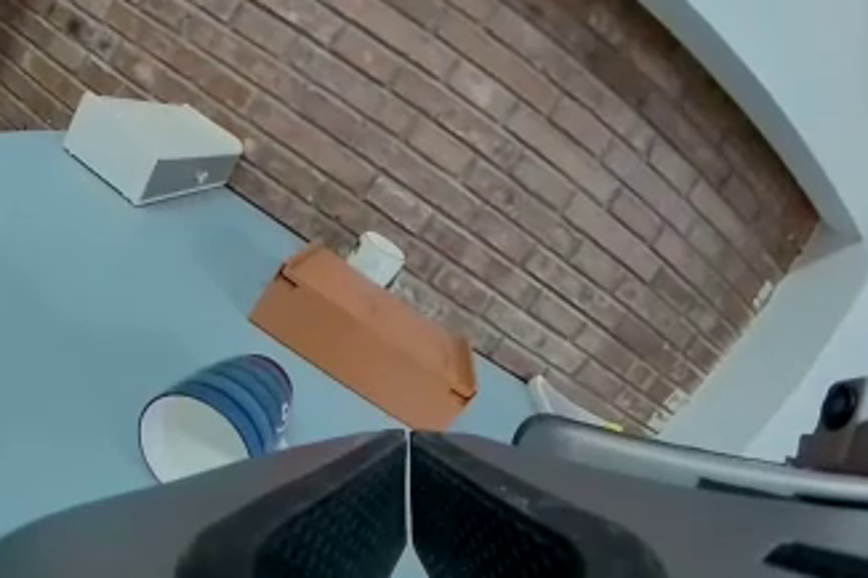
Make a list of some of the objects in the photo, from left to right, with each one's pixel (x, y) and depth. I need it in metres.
white box: [147, 153], 0.416 m
blue striped paper cup: [235, 408], 0.198 m
brown cardboard box: [318, 304], 0.386 m
small white object: [374, 257], 0.568 m

